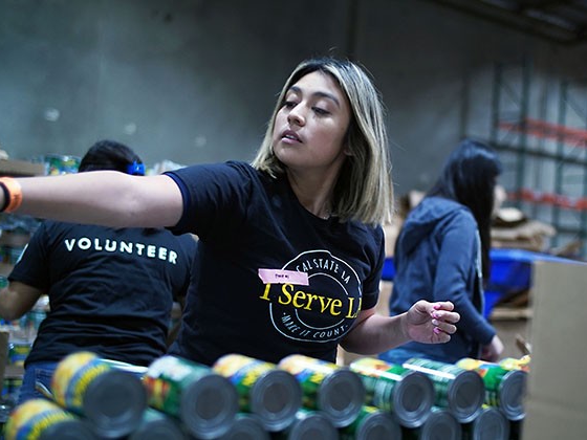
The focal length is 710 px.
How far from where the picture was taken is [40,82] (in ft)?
18.3

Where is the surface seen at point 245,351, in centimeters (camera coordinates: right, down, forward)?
(-10, 28, 152)

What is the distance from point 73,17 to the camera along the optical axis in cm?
573

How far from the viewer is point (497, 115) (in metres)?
8.68

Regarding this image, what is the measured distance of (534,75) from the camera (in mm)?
9284

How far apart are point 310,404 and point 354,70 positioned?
0.89 metres

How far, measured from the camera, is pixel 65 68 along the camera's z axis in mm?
5702

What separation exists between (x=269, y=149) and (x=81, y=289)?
0.96 m

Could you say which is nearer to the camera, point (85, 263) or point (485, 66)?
point (85, 263)

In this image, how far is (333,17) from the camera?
289 inches

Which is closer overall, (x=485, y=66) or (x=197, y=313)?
(x=197, y=313)

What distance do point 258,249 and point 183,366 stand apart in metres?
0.50

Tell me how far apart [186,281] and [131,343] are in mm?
318

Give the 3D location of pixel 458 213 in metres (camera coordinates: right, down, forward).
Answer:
(0.63, -0.03, 2.68)

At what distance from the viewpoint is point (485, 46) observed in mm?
8746

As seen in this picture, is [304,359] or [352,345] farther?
[352,345]

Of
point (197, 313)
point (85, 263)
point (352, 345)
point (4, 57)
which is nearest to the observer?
point (197, 313)

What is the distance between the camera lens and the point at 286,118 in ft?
5.33

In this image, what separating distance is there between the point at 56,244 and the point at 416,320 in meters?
1.24

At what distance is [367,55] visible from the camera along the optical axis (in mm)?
7616

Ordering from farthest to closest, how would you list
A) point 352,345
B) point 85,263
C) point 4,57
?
point 4,57, point 85,263, point 352,345

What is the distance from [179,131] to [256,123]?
830 mm

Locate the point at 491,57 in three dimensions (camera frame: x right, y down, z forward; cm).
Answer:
(246, -203, 881)
